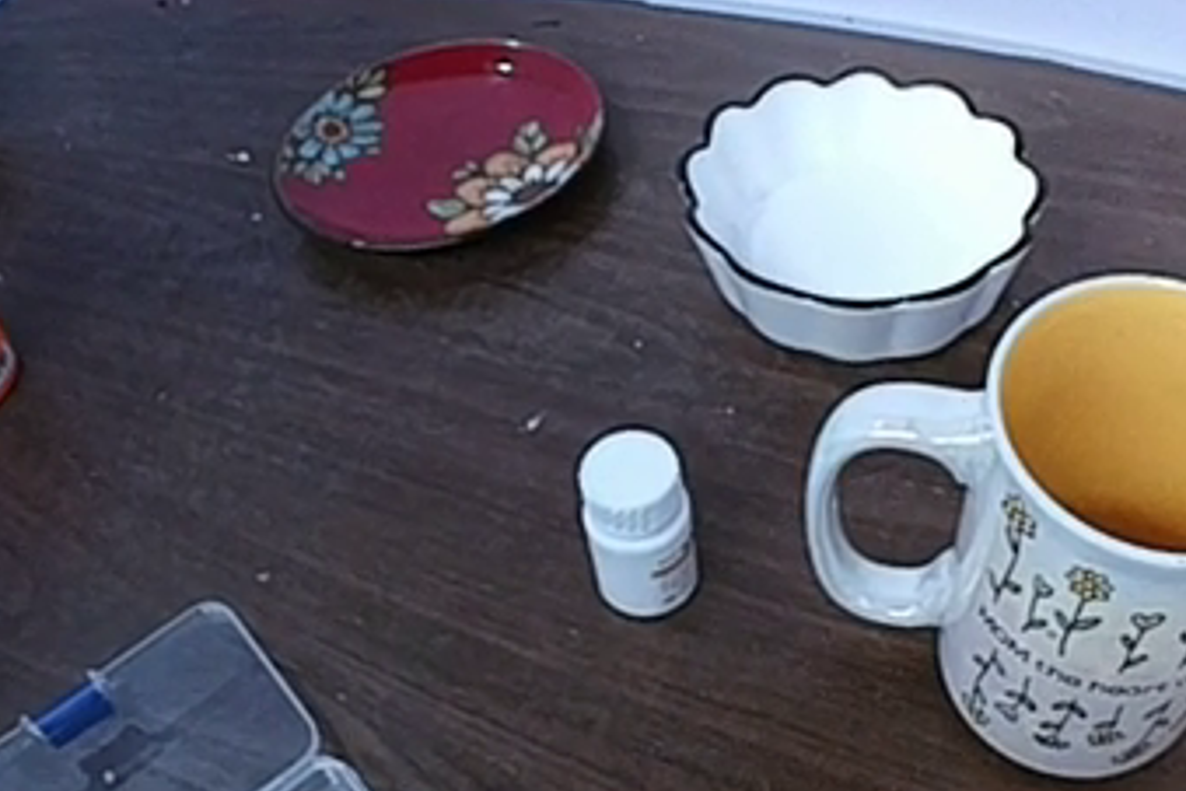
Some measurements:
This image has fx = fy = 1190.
For someone behind the camera facing the same way, is the white bowl @ (x=865, y=208) on their right-hand side?
(a) no (b) yes
b

Dragging the white bowl @ (x=865, y=208) to the left in the image: away from the centre or toward the centre?
(a) toward the centre (b) away from the centre
a

